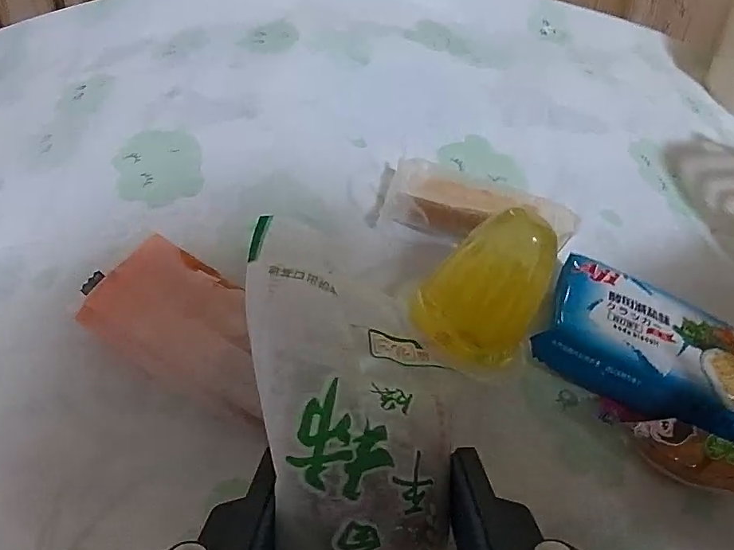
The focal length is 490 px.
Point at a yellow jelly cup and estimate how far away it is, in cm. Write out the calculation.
Pixel: (486, 290)
Opposite edges: (455, 249), (534, 327)
Apparent span = sqrt((534 - 455)^2 + (327 - 249)^2) = 111 px
Real span ≈ 3.3 cm
Depth = focal length * real span / apparent span = 490 * 3.3 / 111 = 14.6 cm
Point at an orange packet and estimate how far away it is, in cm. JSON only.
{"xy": [167, 321], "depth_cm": 14.8}
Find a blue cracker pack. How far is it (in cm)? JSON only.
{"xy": [645, 345], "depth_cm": 13.6}
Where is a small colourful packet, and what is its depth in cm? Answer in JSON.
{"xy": [701, 457], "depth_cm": 12.1}
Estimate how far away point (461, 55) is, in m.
0.301
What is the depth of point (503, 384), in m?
0.152
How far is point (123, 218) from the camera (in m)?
0.187
